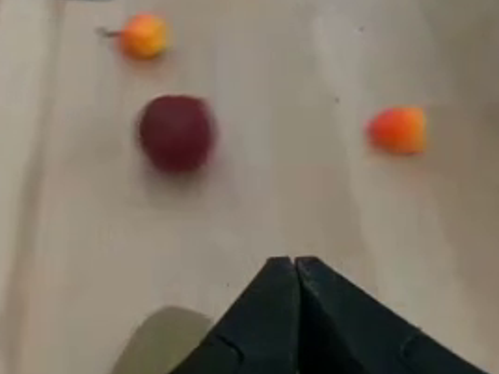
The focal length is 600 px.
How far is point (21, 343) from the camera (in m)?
0.293
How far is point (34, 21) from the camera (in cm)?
44.3
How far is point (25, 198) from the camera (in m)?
0.346
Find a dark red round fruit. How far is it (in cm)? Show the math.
Pixel: (177, 131)
Edge pixels: (175, 95), (175, 172)
Span in pixels = 172 - 95 = 77 px
Physical span ~ 4.4 cm
Depth = focal length * physical span / span in pixels = 600 * 4.4 / 77 = 34.3 cm
